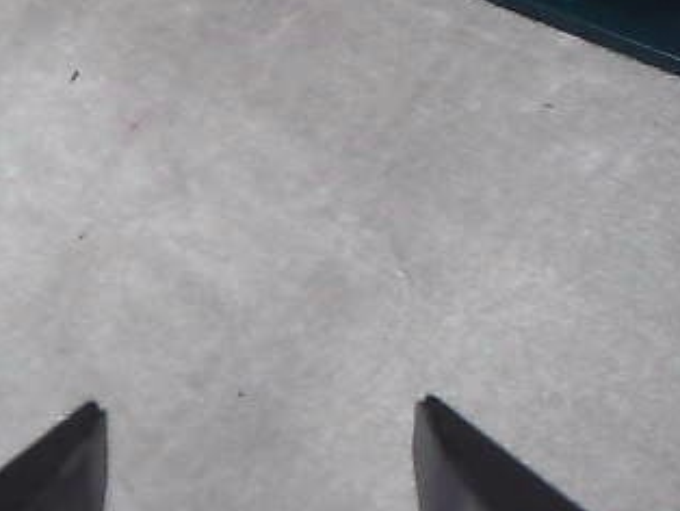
Estimate depth: pixel <436, 479>. No need to be exact.
Answer:
11 cm
Can you tell how far pixel <48, 483> is from the camera? No need to be exact.
Answer:
10 cm
If you measured straight from pixel <48, 483> to pixel <419, 100> with a ruler, what would you get? No need to be exact.
Answer:
28 cm
Depth estimate for pixel <419, 100>, please. No need to be exact.
Answer:
36 cm
Distance of pixel <668, 11> from camera < 24 cm?
Answer:
No
